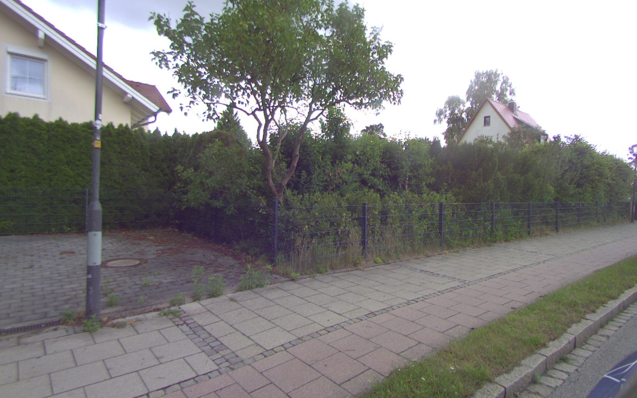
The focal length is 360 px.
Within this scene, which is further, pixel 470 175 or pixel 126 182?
pixel 470 175

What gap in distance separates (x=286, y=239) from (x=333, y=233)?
0.90 meters

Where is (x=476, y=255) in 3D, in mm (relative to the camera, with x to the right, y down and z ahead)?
(3398, 1162, 7730)

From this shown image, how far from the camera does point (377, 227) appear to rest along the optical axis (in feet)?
23.9

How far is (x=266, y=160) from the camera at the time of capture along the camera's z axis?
825 cm

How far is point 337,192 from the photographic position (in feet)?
24.3

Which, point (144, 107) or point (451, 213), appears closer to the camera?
point (451, 213)

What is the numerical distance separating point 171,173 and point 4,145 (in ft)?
12.1

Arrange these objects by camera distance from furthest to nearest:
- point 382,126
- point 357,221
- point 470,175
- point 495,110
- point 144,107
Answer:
point 382,126
point 495,110
point 144,107
point 470,175
point 357,221

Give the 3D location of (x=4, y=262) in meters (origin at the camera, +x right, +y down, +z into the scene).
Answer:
(-4.95, 0.96, 5.79)

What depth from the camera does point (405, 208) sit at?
841 centimetres

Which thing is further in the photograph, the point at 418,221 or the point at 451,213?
the point at 451,213

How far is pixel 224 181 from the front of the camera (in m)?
7.09

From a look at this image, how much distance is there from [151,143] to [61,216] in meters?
2.85

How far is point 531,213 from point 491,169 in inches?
130

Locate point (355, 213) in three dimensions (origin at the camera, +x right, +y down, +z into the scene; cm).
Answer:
(74, 28, 719)

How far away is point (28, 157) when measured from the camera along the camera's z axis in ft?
27.9

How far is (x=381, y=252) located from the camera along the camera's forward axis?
697 cm

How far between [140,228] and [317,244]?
631 centimetres

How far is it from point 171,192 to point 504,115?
93.8ft

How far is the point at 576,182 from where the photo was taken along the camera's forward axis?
1475cm

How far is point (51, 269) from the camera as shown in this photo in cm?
550

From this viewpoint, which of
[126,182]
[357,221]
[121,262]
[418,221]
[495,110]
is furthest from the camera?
[495,110]
